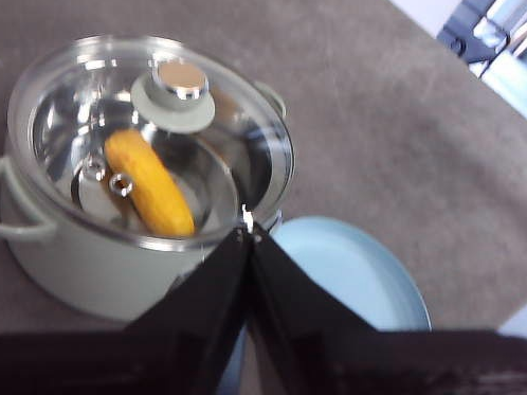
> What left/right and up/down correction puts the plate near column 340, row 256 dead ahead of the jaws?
4in to the right and 10in down.
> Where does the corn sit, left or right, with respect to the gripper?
Left.
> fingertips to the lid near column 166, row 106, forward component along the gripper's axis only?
~10in.
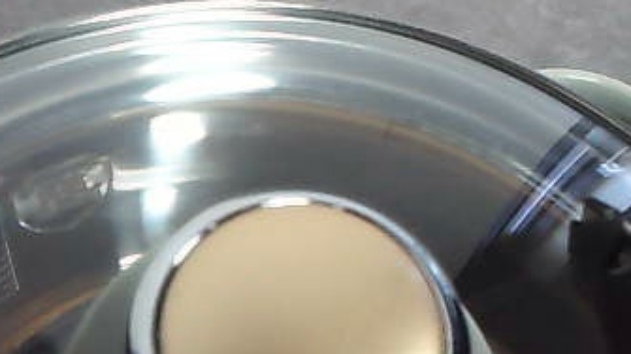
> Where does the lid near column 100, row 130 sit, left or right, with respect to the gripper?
Left.
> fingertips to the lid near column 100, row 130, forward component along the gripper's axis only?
~3in.
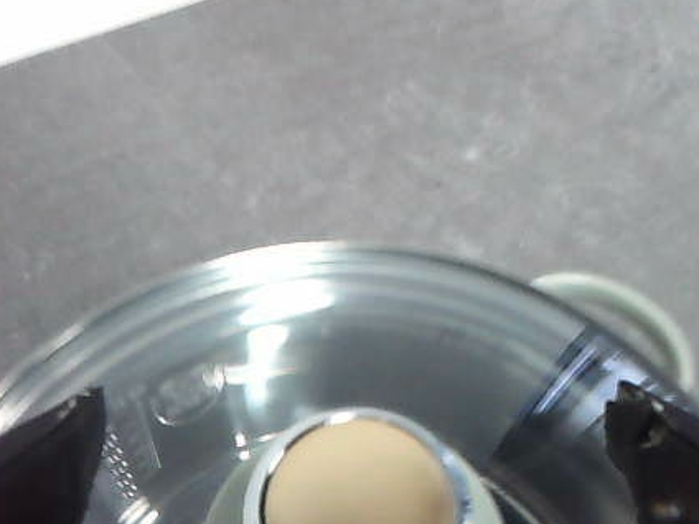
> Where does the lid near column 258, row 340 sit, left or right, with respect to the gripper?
Left.
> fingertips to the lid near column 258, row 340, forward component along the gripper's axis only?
~5in.
